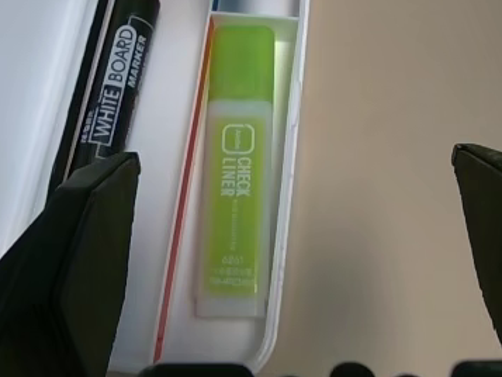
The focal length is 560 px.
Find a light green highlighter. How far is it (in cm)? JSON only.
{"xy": [234, 244], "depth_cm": 19.1}
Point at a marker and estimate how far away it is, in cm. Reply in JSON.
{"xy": [108, 107], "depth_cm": 20.3}
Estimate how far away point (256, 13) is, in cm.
23.5
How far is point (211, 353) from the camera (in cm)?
18.0
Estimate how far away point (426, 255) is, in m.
0.195
